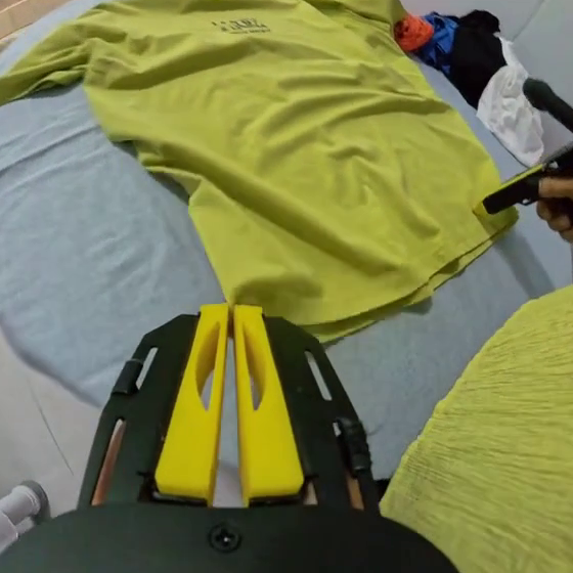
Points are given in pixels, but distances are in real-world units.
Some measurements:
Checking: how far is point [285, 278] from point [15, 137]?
about 0.414 metres
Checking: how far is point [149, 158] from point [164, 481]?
about 0.328 metres
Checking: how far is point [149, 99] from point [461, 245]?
about 0.475 metres
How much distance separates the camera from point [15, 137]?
about 0.250 metres
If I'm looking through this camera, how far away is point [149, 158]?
about 0.286 metres
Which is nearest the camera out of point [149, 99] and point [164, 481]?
point [164, 481]
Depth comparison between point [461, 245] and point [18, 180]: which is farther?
point [461, 245]
